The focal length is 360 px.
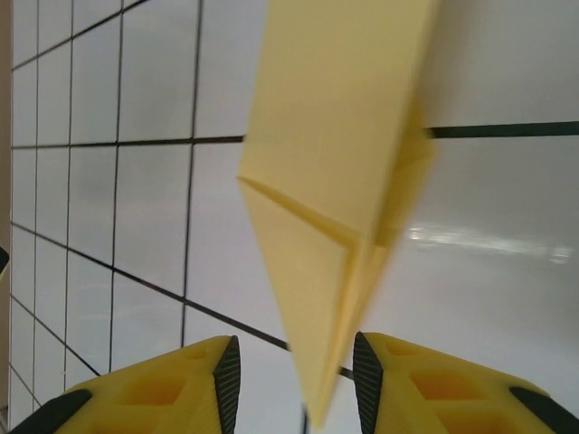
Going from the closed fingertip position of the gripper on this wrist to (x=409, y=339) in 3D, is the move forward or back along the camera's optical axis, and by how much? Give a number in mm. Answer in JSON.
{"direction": "forward", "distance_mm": 41}

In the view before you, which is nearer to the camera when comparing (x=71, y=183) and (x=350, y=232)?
(x=350, y=232)

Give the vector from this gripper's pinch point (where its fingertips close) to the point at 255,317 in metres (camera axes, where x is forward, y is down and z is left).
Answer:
(0.093, 0.016, 0.020)

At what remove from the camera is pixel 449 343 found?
12.5cm

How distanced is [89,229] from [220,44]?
0.213m

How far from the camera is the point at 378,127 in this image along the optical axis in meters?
0.139

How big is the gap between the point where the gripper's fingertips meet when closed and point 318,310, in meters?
0.062

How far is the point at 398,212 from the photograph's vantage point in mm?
136

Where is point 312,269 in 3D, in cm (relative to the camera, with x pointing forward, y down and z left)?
(15.5, 2.1, -1.0)

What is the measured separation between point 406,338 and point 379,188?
0.058 metres

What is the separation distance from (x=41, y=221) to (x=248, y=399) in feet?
1.146

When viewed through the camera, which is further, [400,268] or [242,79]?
[242,79]

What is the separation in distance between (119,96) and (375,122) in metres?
0.223

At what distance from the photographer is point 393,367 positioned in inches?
2.76

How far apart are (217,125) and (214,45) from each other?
1.80 inches

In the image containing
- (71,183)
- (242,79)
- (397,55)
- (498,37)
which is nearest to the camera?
(498,37)

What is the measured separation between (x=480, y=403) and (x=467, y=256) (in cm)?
7.1

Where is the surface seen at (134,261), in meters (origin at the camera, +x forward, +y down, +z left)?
(0.267, 0.031, 0.116)

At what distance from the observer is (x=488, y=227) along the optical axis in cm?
11.6

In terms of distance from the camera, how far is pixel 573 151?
0.102m

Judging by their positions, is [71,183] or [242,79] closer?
[242,79]

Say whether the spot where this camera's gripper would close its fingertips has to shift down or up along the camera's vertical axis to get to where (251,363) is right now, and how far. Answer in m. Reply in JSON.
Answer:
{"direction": "down", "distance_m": 0.041}

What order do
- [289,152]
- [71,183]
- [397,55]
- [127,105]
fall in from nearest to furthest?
[397,55], [289,152], [127,105], [71,183]

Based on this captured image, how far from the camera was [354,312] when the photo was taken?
144 millimetres

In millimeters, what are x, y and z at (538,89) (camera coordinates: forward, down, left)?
(107, -40, -75)

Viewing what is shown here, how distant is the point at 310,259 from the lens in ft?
0.510

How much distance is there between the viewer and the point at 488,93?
0.378 feet
